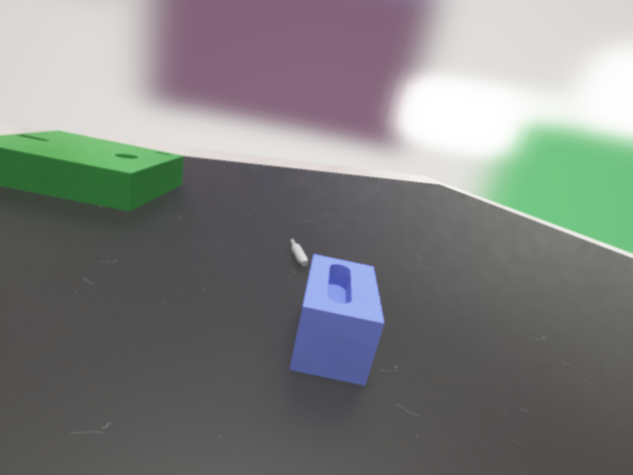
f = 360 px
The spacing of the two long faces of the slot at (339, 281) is 1.4 centimeters.
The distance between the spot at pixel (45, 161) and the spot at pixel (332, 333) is 34.4 centimeters.
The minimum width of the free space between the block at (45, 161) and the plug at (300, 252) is 16.6 centimeters.
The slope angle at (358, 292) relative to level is 0 degrees.
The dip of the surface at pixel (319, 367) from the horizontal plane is 90 degrees.
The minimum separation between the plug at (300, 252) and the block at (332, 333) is 6.2 centimeters.
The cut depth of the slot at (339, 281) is 1.5 centimeters.
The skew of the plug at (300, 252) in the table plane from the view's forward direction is 20 degrees.
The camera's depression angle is 20 degrees.
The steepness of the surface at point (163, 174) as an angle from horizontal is 90 degrees.
